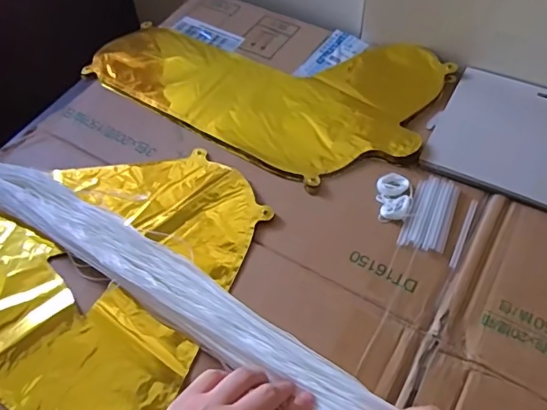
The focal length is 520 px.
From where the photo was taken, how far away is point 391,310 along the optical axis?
449 millimetres

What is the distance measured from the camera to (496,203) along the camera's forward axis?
1.678ft

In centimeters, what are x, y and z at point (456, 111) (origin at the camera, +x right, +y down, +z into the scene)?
(20.3, -10.4, 57.7)

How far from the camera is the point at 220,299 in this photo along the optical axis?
1.461 ft

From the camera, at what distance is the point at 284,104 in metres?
0.589

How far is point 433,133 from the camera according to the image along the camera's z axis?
0.558 meters

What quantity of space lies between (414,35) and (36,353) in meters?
0.568

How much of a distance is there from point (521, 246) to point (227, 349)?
287 millimetres

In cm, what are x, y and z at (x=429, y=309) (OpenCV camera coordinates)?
(13.5, 9.0, 44.9)

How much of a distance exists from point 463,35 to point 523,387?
0.451 metres

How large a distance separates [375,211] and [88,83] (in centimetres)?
39.7

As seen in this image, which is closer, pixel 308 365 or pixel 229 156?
pixel 308 365

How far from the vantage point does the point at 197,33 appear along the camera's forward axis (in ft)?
2.252

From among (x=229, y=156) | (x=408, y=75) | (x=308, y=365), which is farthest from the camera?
(x=408, y=75)

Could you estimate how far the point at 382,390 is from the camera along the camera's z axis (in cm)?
41.0

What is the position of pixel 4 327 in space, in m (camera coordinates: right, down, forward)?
(-0.237, 0.108, 0.454)

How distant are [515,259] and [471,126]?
160 mm

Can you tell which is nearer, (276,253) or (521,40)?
(276,253)

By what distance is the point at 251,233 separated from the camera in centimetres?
49.2

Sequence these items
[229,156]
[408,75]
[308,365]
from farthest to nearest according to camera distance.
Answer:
[408,75] → [229,156] → [308,365]

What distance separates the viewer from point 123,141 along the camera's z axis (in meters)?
0.573

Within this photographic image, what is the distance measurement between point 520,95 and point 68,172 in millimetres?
507

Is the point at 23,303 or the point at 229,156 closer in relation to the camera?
the point at 23,303
